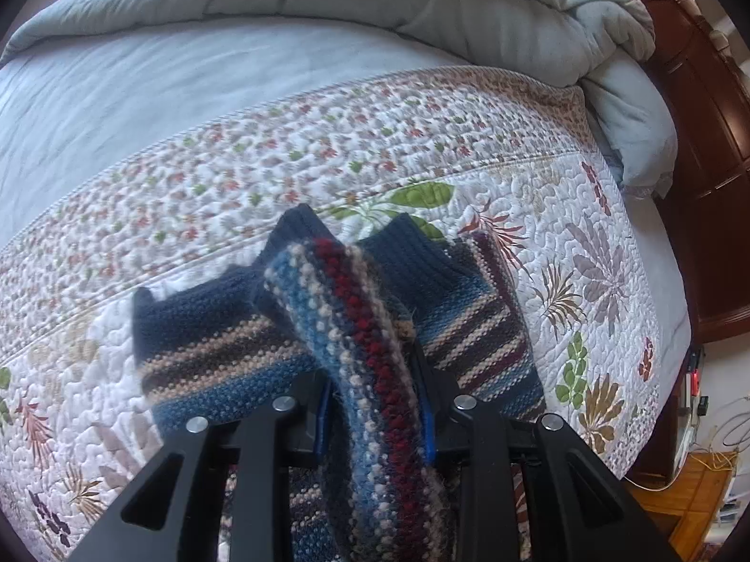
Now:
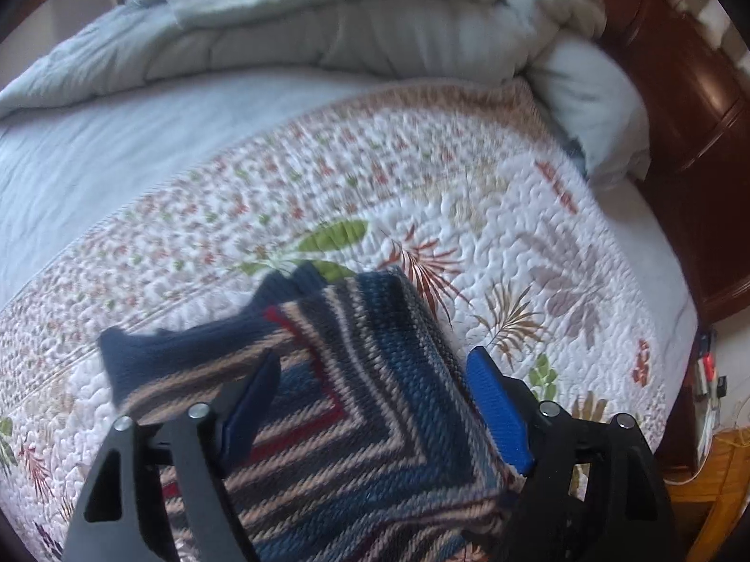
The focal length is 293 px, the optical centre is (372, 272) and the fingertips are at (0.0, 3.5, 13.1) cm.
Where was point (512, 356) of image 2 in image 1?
[558, 329]
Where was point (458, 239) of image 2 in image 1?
[524, 218]
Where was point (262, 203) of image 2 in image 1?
[353, 150]
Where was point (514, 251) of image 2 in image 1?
[563, 238]
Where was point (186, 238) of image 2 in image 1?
[264, 173]
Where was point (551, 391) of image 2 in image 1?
[582, 366]
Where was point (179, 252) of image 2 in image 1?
[255, 186]
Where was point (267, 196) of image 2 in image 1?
[357, 144]
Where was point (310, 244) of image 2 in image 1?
[402, 198]
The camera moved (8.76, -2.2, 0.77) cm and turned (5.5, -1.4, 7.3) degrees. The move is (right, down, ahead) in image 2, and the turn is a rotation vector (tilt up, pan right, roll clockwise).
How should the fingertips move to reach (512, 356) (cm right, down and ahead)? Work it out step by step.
Same point in image 1: (558, 329)
Lens distortion: too large to triangulate
Depth by eye ≈ 26.8 cm
Right of the camera ≈ 14.4 cm
Down from the camera ≈ 8.8 cm
From the fingertips = (right, down, depth) − fingertips = (14.4, 8.8, 26.8) − (0.0, 3.5, 13.1) = (14.4, 5.3, 13.7) cm
Is that point where the fingertips would close? no
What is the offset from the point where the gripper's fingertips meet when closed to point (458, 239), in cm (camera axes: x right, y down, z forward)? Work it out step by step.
Same point in image 1: (524, 218)
Lens distortion: too large to triangulate
Depth by eye ≈ 30.5 cm
Right of the camera ≈ 9.2 cm
Down from the camera ≈ -3.5 cm
From the fingertips = (right, down, depth) − fingertips = (9.2, -3.5, 30.5) − (0.0, 3.5, 13.1) = (9.2, -7.0, 17.4) cm
Is that point where the fingertips would close? no
